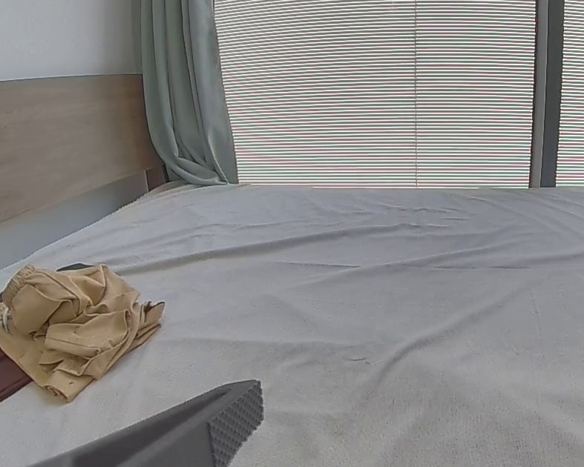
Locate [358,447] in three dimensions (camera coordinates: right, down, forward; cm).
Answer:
(6.0, 24.5, 41.6)

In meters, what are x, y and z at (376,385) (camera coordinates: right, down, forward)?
(0.103, 0.205, 0.499)

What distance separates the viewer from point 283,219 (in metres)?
1.191

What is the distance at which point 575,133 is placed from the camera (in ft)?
3.695

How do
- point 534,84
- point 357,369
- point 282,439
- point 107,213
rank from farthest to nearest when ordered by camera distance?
point 107,213 > point 534,84 > point 357,369 > point 282,439

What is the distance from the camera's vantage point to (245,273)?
0.879 meters

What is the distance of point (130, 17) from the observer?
60.09 inches

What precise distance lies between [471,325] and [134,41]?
5.451ft

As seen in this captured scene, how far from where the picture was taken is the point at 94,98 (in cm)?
138.6

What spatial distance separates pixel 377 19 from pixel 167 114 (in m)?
0.909

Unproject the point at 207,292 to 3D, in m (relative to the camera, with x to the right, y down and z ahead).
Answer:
(-0.175, 0.119, 0.823)

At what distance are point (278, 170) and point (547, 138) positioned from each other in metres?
1.107

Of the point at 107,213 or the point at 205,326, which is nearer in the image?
the point at 205,326

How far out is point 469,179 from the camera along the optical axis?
1.423 metres

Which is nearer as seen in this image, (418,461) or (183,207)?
(418,461)

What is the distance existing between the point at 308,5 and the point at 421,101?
59.9 cm

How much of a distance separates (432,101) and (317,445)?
1.311 m

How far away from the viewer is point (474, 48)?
1.246 meters

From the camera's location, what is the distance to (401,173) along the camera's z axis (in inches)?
59.41

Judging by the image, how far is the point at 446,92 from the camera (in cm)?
134.1

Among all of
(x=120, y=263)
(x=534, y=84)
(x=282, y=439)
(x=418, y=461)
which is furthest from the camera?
(x=534, y=84)

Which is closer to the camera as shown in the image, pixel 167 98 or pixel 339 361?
pixel 339 361

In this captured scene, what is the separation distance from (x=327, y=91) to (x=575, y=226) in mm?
1064
